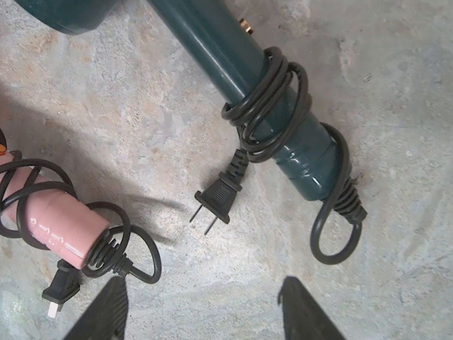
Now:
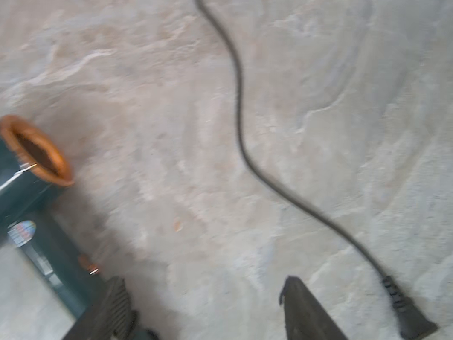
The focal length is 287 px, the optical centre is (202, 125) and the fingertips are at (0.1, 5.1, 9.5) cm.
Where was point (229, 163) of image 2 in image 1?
out of view
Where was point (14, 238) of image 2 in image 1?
out of view
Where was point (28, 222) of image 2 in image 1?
out of view
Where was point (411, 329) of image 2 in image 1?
out of view
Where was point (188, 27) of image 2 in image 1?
out of view
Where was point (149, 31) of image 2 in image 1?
out of view
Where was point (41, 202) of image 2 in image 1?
out of view
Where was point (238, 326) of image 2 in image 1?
[450, 129]
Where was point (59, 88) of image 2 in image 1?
out of view
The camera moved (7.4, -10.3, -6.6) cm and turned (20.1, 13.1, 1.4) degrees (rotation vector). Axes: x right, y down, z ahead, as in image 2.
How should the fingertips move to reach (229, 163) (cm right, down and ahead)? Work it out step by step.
In image 1: out of view, so can't triangulate
Estimated depth ~ 28.3 cm
Right of the camera ~ 2.7 cm
Down from the camera ~ 3.5 cm
From the fingertips = (right, down, depth) - fingertips = (2.7, 3.5, 28.3) - (0.1, 5.1, 9.5) = (2.6, -1.6, 18.8) cm
Between the fingers? no
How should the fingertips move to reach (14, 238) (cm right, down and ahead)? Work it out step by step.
In image 1: out of view, so can't triangulate
Estimated depth ~ 22.5 cm
Right of the camera ~ -14.7 cm
Down from the camera ~ 8.2 cm
From the fingertips = (right, down, depth) - fingertips = (-14.7, 8.2, 22.5) - (0.1, 5.1, 9.5) = (-14.8, 3.1, 13.0) cm
Between the fingers? no
